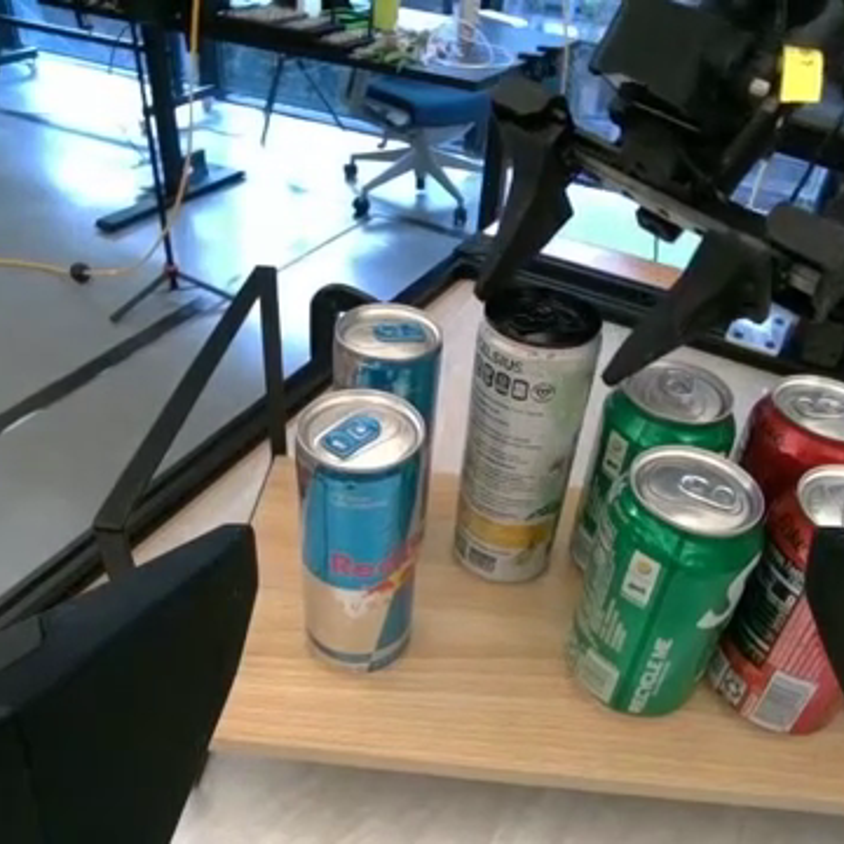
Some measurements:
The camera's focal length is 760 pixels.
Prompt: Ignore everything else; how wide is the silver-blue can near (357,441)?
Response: 4.8 cm

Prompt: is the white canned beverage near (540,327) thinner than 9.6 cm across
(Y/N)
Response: Y

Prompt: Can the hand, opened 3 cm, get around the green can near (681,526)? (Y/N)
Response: N

